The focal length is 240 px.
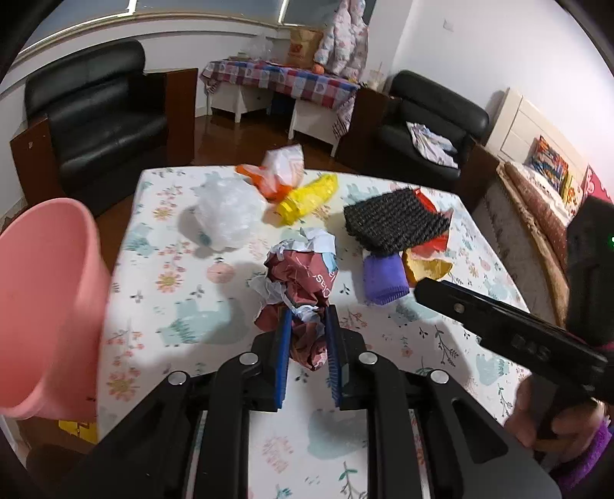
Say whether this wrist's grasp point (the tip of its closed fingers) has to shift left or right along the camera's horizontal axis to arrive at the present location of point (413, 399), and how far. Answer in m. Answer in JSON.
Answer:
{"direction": "right", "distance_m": 0.037}

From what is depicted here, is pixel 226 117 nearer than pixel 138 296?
No

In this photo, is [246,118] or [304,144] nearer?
[304,144]

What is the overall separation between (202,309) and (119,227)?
3.017 feet

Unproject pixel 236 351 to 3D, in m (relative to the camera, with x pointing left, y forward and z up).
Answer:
(0.049, 0.147, -0.068)

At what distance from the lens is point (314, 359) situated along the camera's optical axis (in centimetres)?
11.6

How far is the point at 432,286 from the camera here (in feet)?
0.47

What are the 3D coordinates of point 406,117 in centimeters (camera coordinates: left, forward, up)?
(-69.7, 137.0, 96.1)

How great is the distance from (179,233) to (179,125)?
1.03m

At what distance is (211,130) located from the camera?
148.6cm

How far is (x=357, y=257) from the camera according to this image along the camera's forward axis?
233 millimetres

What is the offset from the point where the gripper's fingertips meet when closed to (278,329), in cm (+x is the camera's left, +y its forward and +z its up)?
(1.3, -3.0, 0.1)

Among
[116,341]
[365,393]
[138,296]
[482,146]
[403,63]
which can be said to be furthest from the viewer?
[403,63]

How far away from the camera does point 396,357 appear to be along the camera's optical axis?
16.9 centimetres

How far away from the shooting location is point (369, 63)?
1338 millimetres

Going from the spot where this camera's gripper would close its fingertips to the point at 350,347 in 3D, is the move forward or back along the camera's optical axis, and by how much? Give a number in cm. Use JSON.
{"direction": "back", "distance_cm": 4.2}

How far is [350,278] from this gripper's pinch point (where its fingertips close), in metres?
0.09

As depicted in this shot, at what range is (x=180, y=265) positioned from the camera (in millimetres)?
178

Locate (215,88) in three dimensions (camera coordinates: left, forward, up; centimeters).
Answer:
(78.6, 153.2, 138.9)

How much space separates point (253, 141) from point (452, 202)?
4.683 ft

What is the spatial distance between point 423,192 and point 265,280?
328mm

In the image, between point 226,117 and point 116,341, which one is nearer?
point 116,341

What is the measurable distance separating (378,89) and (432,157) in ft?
1.74

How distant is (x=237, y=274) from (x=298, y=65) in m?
1.87

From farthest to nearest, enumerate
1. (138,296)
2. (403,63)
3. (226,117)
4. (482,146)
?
(226,117), (403,63), (482,146), (138,296)

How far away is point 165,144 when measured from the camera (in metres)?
0.87

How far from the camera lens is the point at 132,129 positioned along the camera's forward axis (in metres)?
0.68
